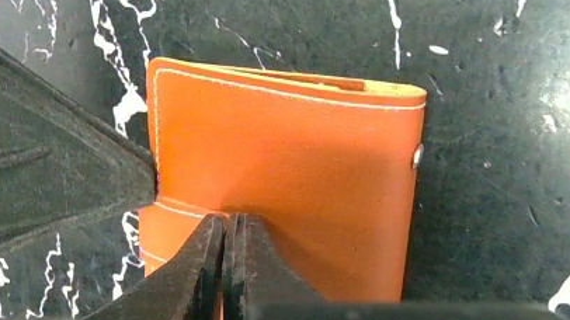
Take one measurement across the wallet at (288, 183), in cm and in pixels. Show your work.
Actual span ≈ 7.2 cm
Edges: (157, 169), (413, 197)
Span in the image = √((413 − 157)² + (197 − 169)²) = 258 px
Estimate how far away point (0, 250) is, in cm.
13.7
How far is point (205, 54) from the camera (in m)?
0.16
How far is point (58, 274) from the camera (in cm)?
21.8
